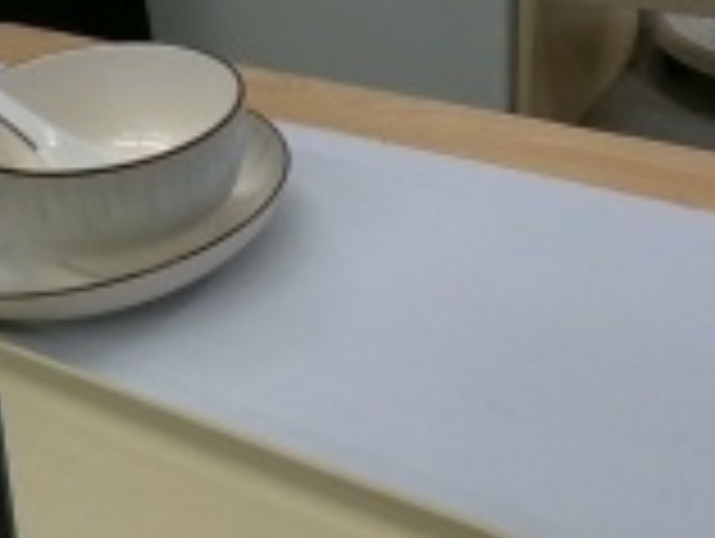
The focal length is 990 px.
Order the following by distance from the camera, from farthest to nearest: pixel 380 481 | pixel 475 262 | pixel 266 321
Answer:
1. pixel 475 262
2. pixel 266 321
3. pixel 380 481

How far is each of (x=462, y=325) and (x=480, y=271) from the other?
0.125 feet

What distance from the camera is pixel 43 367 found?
0.351 metres

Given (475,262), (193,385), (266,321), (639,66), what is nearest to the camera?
(193,385)

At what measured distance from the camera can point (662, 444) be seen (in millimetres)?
314

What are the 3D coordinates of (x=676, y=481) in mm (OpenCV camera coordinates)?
(99, 66, 301)

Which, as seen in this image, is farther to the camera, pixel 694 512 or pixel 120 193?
pixel 120 193

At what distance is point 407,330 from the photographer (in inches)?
14.78

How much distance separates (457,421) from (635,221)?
0.150 m

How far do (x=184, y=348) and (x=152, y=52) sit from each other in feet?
0.453

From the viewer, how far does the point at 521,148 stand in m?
0.536

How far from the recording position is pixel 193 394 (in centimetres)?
35.3

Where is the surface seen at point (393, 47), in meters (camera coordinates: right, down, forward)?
(0.061, -0.355, 1.652)

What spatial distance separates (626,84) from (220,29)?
78.1cm

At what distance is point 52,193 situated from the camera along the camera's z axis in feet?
1.156

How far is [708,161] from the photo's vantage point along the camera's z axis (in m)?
0.505

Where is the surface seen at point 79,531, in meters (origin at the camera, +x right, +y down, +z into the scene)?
(-0.084, 0.080, 0.297)

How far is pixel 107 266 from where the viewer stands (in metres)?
0.382

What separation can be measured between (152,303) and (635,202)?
21.5cm

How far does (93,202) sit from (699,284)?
0.758ft

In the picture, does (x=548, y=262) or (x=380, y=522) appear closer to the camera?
(x=380, y=522)

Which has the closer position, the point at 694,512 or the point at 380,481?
the point at 694,512

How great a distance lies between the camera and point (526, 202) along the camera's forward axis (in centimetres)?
44.9
